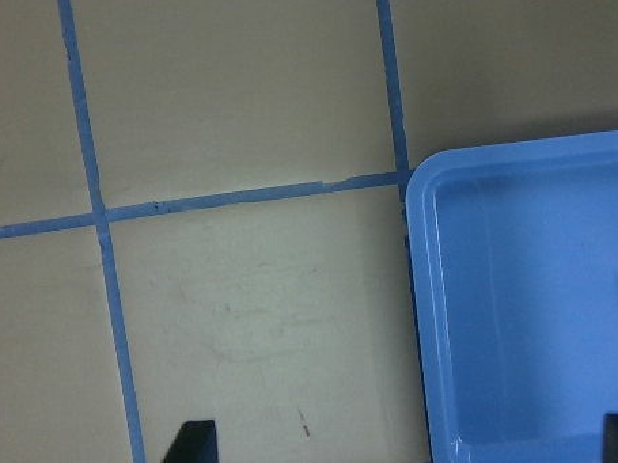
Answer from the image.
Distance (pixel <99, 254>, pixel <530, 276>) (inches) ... 13.6
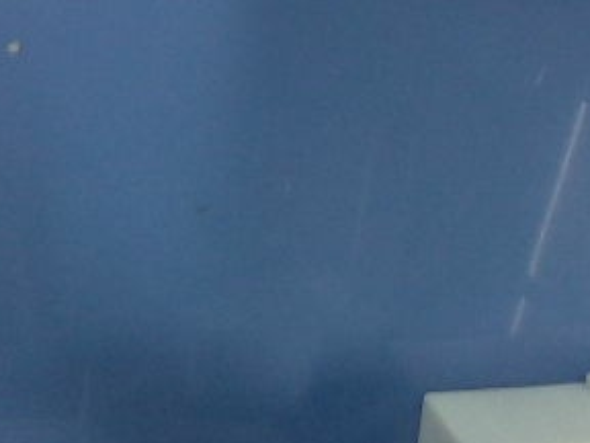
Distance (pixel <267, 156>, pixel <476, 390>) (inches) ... 2.3
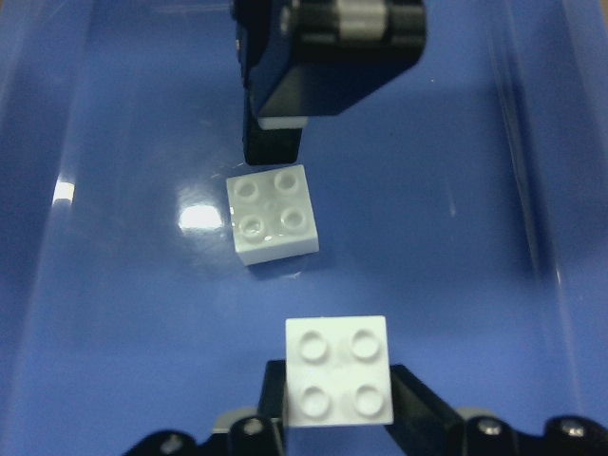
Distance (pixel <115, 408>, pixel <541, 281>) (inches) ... 6.8
